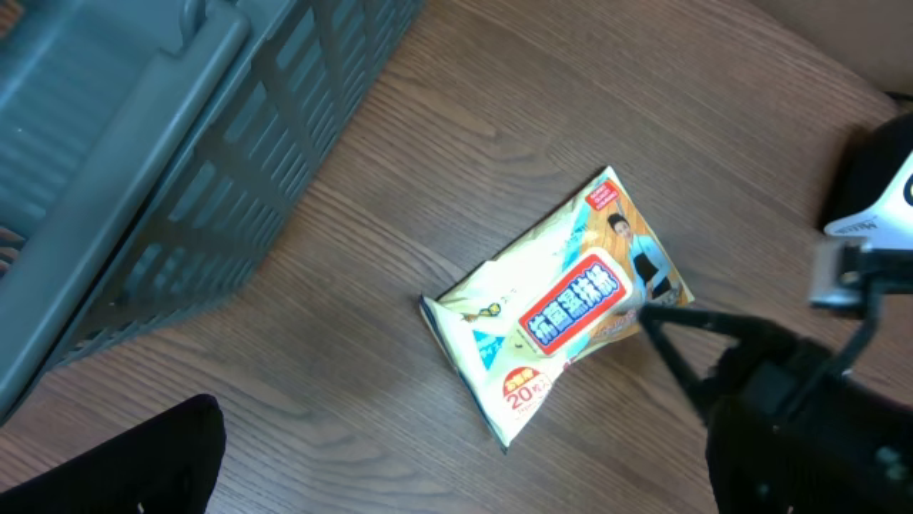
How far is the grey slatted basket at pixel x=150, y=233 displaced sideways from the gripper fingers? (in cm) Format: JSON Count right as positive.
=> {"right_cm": -10.4}
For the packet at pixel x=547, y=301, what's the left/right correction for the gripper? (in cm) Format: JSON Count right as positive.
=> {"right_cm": 7.2}
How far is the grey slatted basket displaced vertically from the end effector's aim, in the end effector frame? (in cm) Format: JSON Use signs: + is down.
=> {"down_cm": -1.1}
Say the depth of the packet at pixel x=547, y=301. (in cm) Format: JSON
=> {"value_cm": 37.2}
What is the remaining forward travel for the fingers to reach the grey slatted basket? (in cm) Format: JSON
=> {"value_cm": 7.3}
